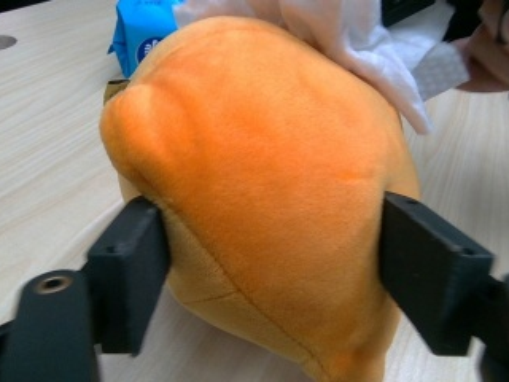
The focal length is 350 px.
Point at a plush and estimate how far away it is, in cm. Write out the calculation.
Pixel: (253, 137)
Opposite edges: (109, 103), (377, 246)
Apparent span = √((377 − 109)² + (246 − 103)²) = 304 px
True span ≈ 7.4 cm
Depth = focal length × true span ÷ apparent span = 350 × 7.4 ÷ 304 = 8.5 cm
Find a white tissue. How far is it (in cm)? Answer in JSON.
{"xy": [398, 56], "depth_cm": 11.5}
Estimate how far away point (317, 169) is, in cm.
7.8
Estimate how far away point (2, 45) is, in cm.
37.4
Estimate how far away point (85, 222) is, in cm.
20.0
